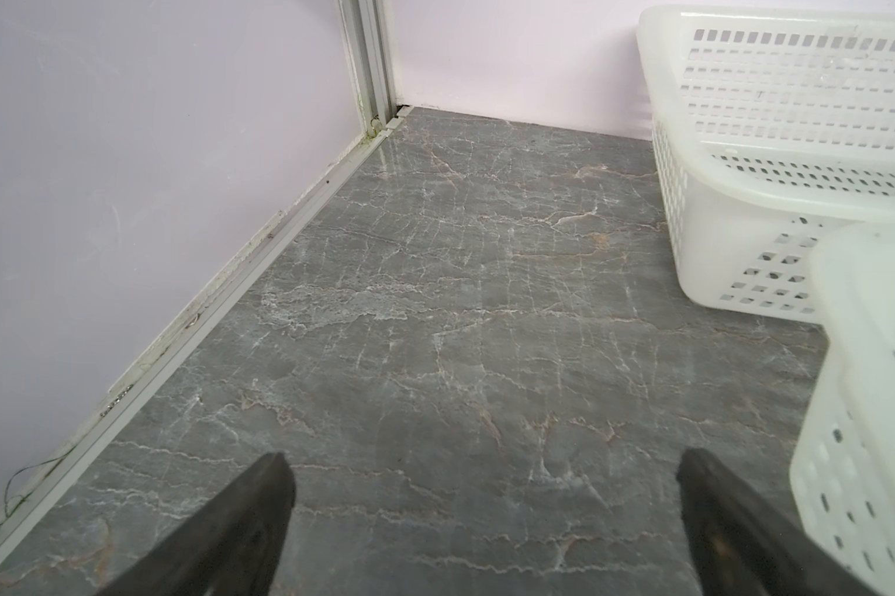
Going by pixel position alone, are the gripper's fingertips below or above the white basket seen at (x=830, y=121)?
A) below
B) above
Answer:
A)
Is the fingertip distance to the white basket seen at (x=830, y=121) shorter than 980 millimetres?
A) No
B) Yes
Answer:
B)
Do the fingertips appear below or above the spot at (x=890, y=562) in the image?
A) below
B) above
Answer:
B)
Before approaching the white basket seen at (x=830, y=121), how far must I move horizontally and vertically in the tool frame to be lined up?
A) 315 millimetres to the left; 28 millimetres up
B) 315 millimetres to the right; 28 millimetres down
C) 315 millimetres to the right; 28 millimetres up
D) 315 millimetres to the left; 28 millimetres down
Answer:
C)
